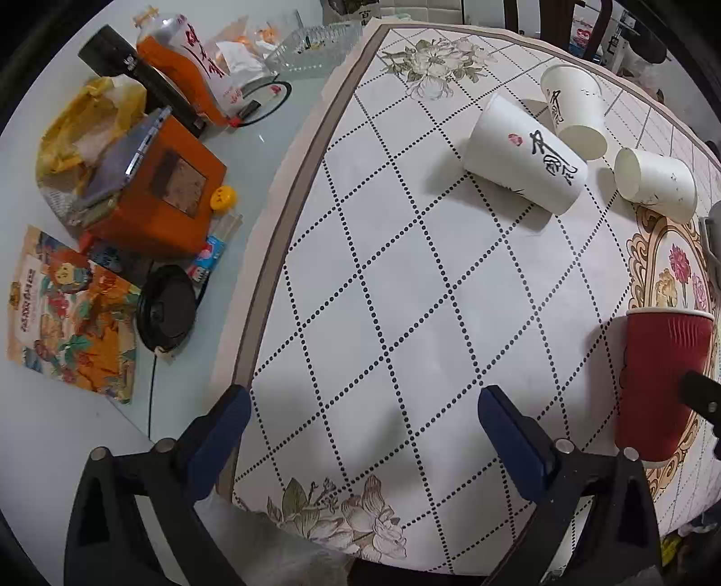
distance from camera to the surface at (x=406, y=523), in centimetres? approx. 16.3 cm
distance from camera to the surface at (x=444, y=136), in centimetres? approx. 21.5 cm
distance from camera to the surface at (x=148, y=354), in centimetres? approx. 24.8 cm
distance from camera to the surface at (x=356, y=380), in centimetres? approx. 19.3 cm
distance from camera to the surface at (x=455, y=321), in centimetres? approx. 18.6 cm
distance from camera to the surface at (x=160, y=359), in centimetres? approx. 24.3 cm
